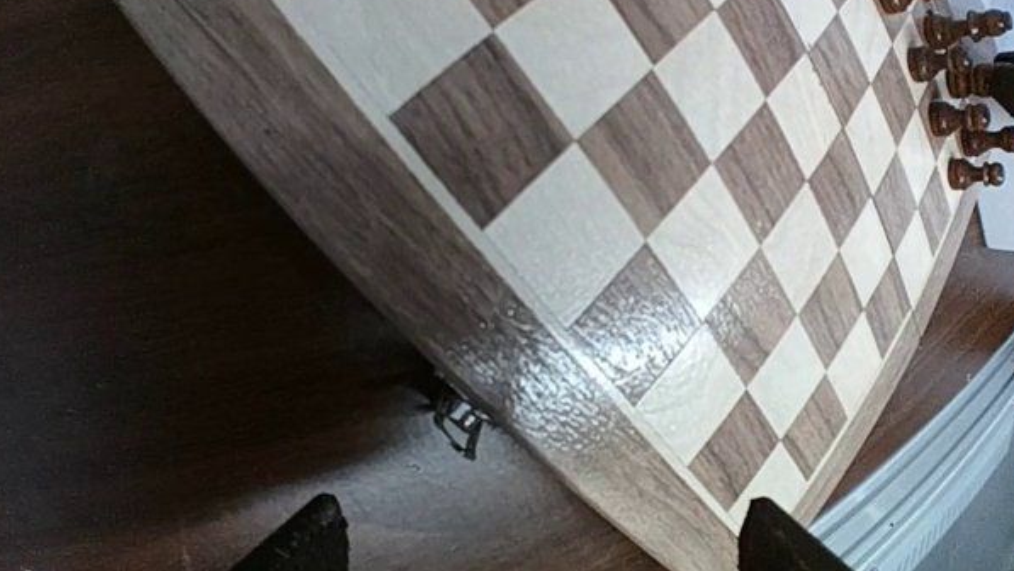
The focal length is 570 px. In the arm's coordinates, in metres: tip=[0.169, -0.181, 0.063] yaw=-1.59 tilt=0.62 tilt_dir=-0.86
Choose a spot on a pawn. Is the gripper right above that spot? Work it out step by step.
Pawn: at (962, 175)
Spot straight below the gripper: (460, 450)
Gap right in the picture ≈ 0.232 m
Gap up in the picture ≈ 0.079 m
Picture right, in the arm's axes = (cos(yaw), sin(yaw)) = (cos(-1.59), sin(-1.59)) = (-0.019, -1.000)
Picture up, in the arm's axes = (-sin(yaw), cos(yaw)) = (1.000, -0.019)
Move = gap right × picture right + gap up × picture up = 0.232 × (-0.019, -1.000) + 0.079 × (1.000, -0.019) = (0.075, -0.234) m
Target = tip + move = (0.169, -0.181) + (0.075, -0.234) = (0.244, -0.415) m
Length of the move = √(0.075² + (-0.234)²) = 0.246 m
Lined up (within 0.02 m)? 0.246 ≥ 0.02, so no
